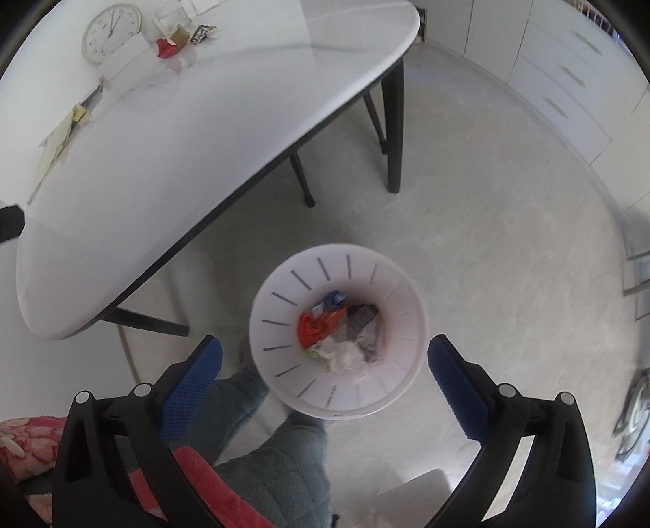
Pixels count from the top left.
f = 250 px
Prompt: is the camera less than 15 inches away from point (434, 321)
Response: Nope

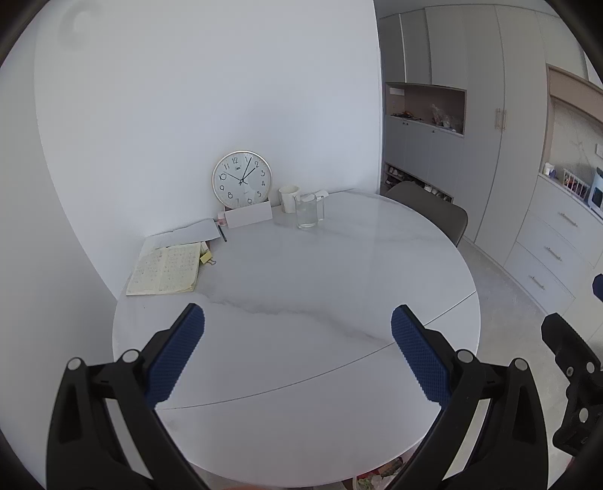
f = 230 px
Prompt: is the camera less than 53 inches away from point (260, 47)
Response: Yep

